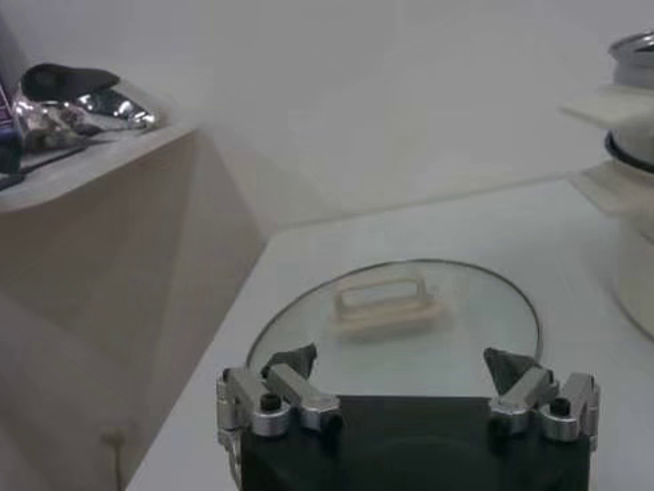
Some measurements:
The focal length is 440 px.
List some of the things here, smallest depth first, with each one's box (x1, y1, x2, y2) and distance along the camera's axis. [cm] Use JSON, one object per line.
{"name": "glass pot lid", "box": [247, 259, 542, 396], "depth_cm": 43.0}
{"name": "shiny silver metal object", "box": [12, 77, 160, 152], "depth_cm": 60.1}

